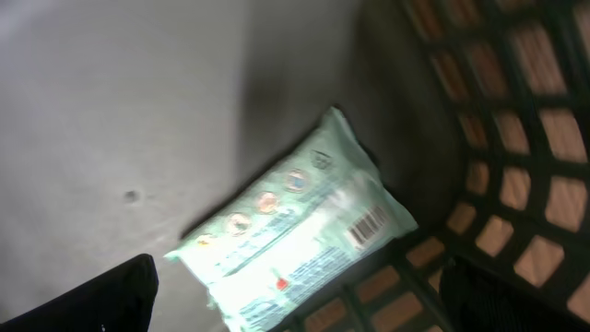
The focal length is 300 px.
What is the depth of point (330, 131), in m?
0.167
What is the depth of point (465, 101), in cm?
15.3
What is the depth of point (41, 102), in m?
0.152
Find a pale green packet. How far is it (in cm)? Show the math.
Position in the image: (316, 216)
Edge pixels: (217, 304), (375, 167)
Apparent span = sqrt((375 - 217)^2 + (304 - 167)^2) = 209 px
Actual span: about 11.6 cm
Depth = focal length * actual span / apparent span = 300 * 11.6 / 209 = 16.7 cm
